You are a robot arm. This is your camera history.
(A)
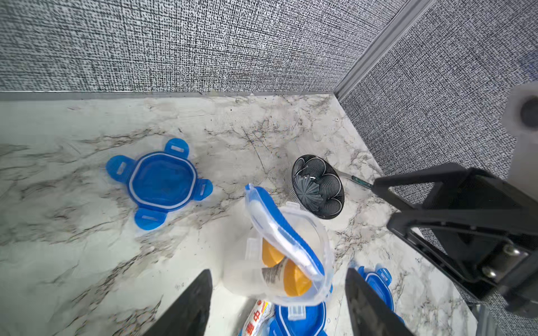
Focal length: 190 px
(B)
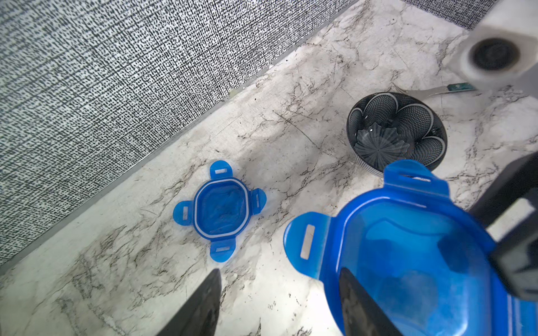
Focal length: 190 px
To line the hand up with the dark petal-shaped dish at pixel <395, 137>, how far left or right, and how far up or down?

Right 0.164 m, up 0.011 m

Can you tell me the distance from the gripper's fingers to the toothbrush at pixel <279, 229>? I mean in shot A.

0.050 m

